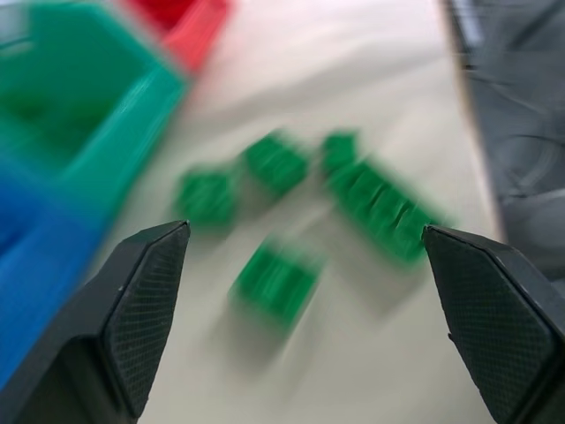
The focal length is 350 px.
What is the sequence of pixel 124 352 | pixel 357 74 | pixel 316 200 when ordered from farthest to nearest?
pixel 357 74 → pixel 316 200 → pixel 124 352

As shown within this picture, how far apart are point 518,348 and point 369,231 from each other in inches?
4.78

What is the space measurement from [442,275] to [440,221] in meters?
0.104

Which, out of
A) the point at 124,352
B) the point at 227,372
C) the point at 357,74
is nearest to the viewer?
the point at 124,352

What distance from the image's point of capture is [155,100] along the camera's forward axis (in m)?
0.217

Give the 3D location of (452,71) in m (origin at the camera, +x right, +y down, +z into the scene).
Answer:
(0.136, -0.114, 0.275)

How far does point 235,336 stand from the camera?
15.5 centimetres

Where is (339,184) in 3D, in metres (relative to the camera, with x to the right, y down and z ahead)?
(0.033, -0.017, 0.201)

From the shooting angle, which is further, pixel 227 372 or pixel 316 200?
pixel 316 200

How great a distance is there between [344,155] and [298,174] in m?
0.032

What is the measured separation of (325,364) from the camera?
14.7cm

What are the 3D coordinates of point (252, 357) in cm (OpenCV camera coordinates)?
(-1.3, 6.2, 15.0)

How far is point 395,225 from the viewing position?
0.605 ft

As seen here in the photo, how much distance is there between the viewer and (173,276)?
0.290 ft

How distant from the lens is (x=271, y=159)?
213 mm

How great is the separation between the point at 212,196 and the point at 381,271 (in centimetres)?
10.1

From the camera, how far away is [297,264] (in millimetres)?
174

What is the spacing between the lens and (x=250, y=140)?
0.776 feet

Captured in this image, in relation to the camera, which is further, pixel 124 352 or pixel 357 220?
pixel 357 220

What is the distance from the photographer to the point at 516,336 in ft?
0.211

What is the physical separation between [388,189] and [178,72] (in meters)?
0.162

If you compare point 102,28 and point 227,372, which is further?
point 102,28

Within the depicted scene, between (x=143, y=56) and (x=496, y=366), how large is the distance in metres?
0.243
